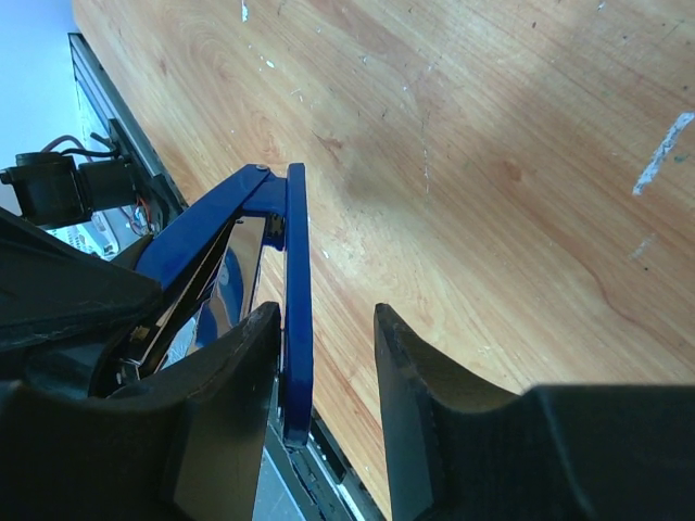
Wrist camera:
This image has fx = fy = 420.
- Can you see whether the spot at pixel 523,296 or the spot at pixel 664,20 is farther from the camera?
- the spot at pixel 523,296
- Who's closer to the camera, the spot at pixel 474,207 or the spot at pixel 503,48?
- the spot at pixel 503,48
- Tell me how far into the scene the spot at pixel 533,326 sits, measured from the camera.
- 0.173 m
- How far is the spot at pixel 415,148 from me, looking through this camera?
- 0.195 m
- depth of the spot at pixel 585,17
- 0.130 m
